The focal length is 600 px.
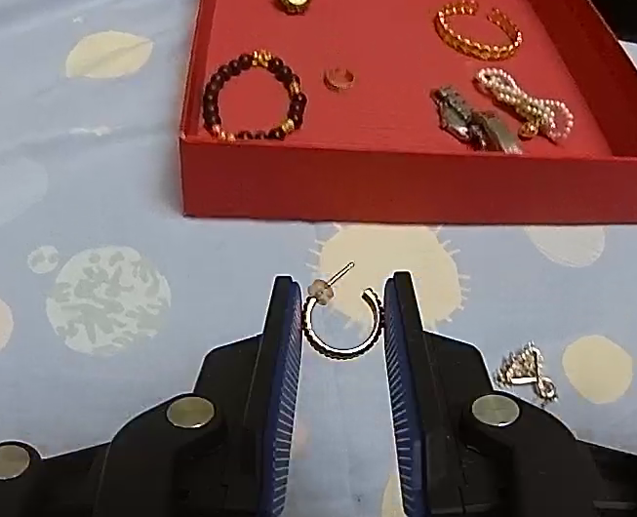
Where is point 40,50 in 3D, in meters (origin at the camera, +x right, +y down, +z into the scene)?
(-0.164, -0.114, 0.310)

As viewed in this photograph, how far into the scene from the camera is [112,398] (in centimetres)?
21.3

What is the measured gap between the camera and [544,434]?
3.03 inches

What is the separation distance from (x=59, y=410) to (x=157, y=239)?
8.6 cm

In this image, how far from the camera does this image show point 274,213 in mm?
261

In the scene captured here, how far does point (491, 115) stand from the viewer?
11.77 inches

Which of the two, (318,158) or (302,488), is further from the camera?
(318,158)

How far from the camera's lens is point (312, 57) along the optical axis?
0.338 metres

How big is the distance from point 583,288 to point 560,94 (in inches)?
5.72

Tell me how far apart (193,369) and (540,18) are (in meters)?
0.342

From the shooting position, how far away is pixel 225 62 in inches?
12.70

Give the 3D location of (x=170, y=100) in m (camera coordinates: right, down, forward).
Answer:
(-0.078, -0.080, 0.301)

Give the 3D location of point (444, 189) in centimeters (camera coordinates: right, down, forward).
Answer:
(5.4, -2.9, 25.4)

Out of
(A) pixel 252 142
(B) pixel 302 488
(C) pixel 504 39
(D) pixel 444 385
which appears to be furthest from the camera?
(C) pixel 504 39

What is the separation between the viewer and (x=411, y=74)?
0.340 m

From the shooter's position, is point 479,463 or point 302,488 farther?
point 302,488

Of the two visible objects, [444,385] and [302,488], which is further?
[302,488]

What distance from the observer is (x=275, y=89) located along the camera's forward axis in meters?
0.315

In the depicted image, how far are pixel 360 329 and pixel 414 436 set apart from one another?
0.522 ft

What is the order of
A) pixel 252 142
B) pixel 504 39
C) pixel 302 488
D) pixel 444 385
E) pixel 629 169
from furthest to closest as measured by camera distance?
pixel 504 39
pixel 629 169
pixel 252 142
pixel 302 488
pixel 444 385

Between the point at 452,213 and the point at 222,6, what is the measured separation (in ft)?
0.663

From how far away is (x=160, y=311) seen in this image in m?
0.236

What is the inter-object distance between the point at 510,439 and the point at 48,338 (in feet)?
0.640
